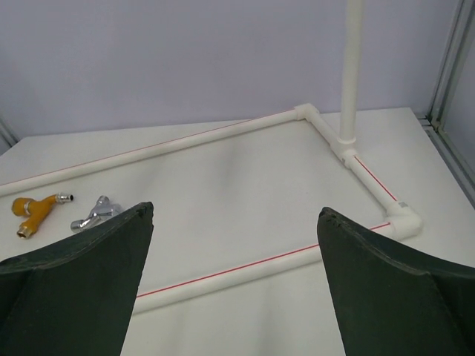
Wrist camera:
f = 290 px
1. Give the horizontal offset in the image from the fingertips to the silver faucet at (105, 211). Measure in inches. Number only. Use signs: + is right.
-9.5
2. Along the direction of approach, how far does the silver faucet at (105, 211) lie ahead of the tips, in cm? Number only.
20.8
